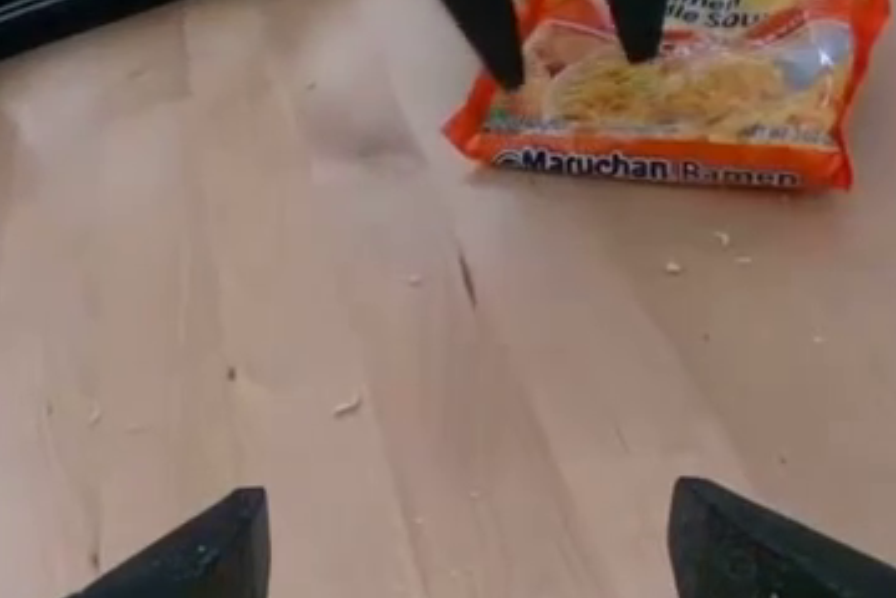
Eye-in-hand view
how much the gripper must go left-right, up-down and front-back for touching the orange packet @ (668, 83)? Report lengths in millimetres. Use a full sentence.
The hand-frame displacement from the fingertips to the orange packet @ (668, 83) is 89 mm right, 58 mm up and 217 mm forward.
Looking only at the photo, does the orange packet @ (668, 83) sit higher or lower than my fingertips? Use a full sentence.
In the photo, the orange packet @ (668, 83) appears higher than the fingertips.
